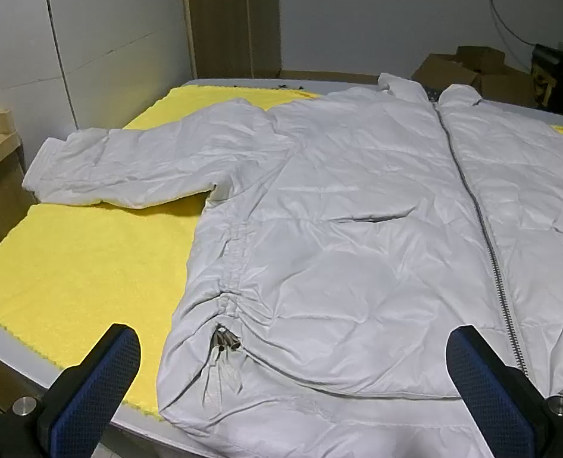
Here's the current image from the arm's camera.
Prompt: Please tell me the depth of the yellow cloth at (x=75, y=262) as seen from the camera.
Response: 38.4 centimetres

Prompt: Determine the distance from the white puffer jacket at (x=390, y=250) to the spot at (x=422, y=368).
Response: 13.1 centimetres

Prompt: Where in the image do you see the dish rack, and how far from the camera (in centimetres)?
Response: I'd need a view that shows the dish rack, and this one doesn't.

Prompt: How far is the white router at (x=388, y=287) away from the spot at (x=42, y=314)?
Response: I can't spot any white router.

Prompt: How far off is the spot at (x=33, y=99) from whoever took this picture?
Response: 53.8 centimetres

